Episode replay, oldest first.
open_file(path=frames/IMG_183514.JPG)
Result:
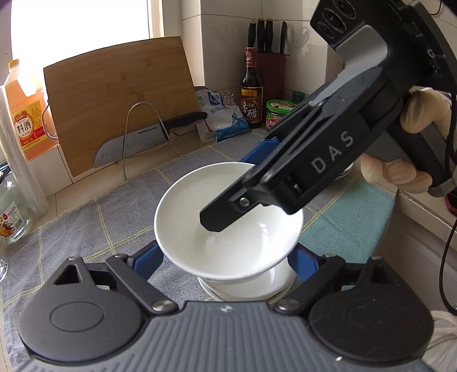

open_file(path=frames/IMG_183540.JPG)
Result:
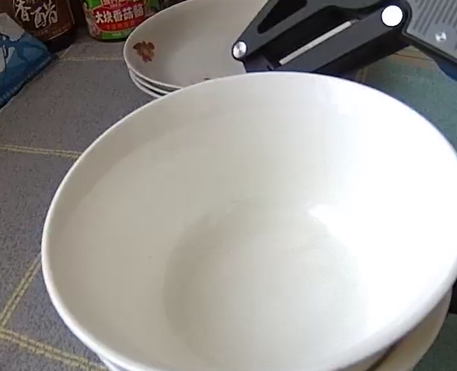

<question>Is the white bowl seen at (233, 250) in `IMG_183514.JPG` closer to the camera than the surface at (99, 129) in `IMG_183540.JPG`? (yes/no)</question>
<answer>Yes</answer>
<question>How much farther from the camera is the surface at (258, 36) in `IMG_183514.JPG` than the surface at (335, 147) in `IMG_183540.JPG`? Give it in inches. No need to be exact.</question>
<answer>15 inches</answer>
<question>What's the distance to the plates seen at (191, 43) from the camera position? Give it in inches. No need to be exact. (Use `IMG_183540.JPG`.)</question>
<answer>16 inches</answer>
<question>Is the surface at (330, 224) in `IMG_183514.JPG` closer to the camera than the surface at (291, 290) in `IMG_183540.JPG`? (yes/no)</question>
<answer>No</answer>
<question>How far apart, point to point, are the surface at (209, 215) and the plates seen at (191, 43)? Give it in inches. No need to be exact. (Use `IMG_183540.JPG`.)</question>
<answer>12 inches</answer>
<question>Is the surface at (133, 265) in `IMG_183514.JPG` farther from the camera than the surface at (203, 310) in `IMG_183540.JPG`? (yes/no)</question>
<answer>No</answer>
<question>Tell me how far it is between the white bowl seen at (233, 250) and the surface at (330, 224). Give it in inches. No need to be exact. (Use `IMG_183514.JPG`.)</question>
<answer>9 inches</answer>
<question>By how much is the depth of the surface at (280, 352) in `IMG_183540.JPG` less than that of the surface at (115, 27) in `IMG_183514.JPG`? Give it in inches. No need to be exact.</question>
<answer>12 inches</answer>
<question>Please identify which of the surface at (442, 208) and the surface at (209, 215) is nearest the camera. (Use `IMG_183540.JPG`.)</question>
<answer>The surface at (442, 208)</answer>
